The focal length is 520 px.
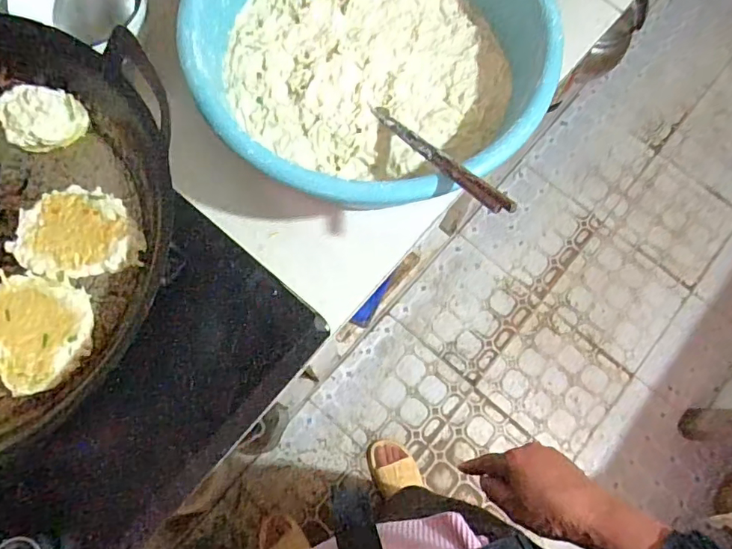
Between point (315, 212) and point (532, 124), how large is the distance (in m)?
0.24

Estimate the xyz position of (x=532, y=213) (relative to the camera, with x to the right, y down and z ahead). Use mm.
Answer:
(460, -168, 1424)

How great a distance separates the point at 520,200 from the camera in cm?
144.0

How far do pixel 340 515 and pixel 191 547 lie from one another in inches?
13.42

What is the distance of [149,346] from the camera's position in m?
0.48

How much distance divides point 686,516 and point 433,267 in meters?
0.83

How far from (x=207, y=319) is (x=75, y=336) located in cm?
11.8

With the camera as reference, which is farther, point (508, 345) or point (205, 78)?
point (508, 345)

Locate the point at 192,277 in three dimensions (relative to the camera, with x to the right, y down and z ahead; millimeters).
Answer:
(-166, 2, 498)

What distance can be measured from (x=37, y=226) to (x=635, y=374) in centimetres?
130.8

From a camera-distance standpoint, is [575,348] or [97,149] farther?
[575,348]

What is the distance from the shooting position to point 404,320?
1328 mm

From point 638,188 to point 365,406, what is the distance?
956mm

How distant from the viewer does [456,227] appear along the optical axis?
1.32 m

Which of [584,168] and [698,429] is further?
[584,168]

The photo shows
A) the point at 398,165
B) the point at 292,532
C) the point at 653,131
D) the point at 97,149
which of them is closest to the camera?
the point at 97,149

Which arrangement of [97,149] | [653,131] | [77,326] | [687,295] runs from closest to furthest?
1. [77,326]
2. [97,149]
3. [687,295]
4. [653,131]

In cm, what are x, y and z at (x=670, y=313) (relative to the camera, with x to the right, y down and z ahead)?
(78.3, 10.1, 132.5)

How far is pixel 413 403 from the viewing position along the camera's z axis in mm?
1275

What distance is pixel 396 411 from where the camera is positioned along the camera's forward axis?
126.9cm

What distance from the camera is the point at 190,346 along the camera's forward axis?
19.08 inches

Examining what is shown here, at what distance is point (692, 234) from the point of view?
4.579 feet

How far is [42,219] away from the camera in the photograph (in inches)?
16.63
